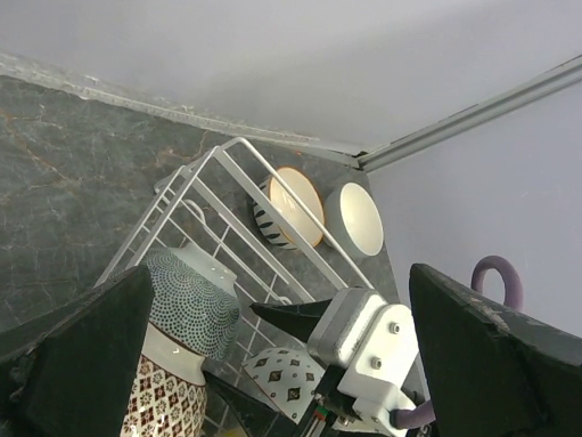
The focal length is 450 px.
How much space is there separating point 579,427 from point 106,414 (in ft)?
0.33

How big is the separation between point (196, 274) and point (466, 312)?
24.9 centimetres

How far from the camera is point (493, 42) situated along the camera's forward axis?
1.861 ft

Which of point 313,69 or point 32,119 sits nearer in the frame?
point 32,119

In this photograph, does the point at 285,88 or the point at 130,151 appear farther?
the point at 285,88

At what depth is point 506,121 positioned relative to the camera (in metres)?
0.78

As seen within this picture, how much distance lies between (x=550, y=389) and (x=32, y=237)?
1.303ft

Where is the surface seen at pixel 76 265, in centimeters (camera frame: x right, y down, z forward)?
(-19.1, 4.2, 39.3)

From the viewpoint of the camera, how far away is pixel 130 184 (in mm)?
461

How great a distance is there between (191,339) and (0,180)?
0.22m

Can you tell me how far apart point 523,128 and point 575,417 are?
0.81 metres

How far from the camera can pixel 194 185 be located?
46.5 centimetres

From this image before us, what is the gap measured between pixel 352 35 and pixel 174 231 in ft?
0.93

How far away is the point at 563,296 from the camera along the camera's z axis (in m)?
0.71

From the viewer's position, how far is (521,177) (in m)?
0.76

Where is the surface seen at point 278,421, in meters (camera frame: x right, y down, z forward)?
(-0.007, 0.116, 0.255)

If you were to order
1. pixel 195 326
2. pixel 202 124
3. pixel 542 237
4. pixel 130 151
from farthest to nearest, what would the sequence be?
pixel 542 237 → pixel 202 124 → pixel 130 151 → pixel 195 326

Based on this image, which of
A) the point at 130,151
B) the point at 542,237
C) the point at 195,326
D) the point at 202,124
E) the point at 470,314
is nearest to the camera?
the point at 470,314

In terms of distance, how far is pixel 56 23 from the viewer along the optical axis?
0.35 metres

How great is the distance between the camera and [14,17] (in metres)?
0.34

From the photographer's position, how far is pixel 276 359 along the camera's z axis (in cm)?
39.9

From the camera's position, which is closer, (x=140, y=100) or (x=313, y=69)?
(x=140, y=100)

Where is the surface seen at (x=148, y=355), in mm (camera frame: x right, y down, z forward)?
(-89, 86, 277)
